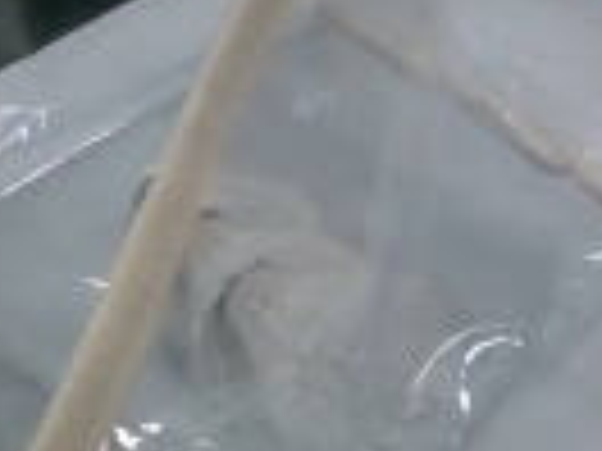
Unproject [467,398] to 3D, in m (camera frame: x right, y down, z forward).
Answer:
(0.052, 0.055, 0.313)

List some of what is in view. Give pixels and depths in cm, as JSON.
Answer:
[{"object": "bag", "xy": [380, 157], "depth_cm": 39.3}, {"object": "shuttlecock", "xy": [289, 293], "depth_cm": 35.0}]

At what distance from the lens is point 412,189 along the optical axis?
0.38 meters

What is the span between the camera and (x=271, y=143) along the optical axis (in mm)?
407

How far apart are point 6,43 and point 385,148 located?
0.593 feet

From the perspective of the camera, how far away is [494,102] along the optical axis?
1.332 ft

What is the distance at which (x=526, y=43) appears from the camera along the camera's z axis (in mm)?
434

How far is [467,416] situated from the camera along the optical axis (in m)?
0.31

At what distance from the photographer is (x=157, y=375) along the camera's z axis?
12.96 inches

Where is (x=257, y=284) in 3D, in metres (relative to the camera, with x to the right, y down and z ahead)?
(-0.016, 0.021, 0.355)

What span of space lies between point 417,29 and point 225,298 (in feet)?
0.55

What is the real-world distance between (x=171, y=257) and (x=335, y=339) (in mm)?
180

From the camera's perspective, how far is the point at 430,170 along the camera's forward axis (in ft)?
1.26

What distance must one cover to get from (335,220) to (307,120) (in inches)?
2.38

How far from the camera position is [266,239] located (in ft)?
1.21
